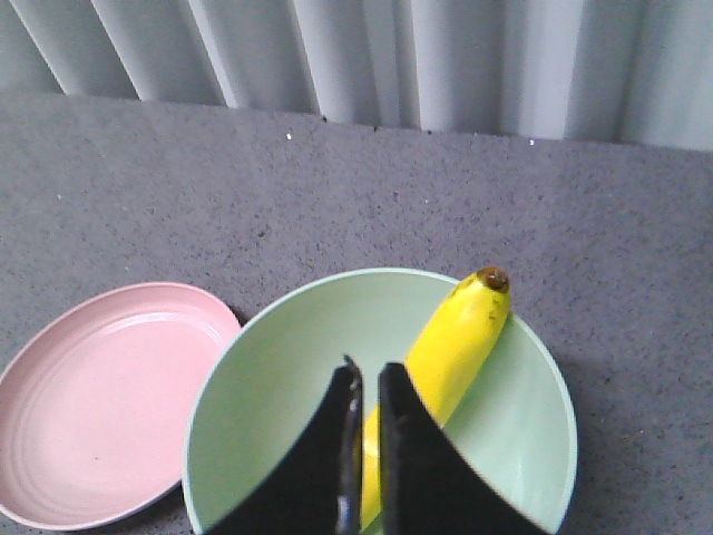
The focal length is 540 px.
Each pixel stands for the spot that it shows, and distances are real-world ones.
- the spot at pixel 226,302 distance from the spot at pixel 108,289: 0.122 m.
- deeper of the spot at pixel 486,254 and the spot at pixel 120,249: The spot at pixel 120,249.
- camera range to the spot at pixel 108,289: 0.510 m.
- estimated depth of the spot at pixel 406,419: 0.087 m.
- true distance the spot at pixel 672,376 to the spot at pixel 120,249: 0.493 m.
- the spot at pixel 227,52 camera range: 0.657 m.
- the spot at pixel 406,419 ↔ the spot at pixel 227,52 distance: 0.651 m.
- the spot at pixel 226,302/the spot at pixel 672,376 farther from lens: The spot at pixel 226,302.
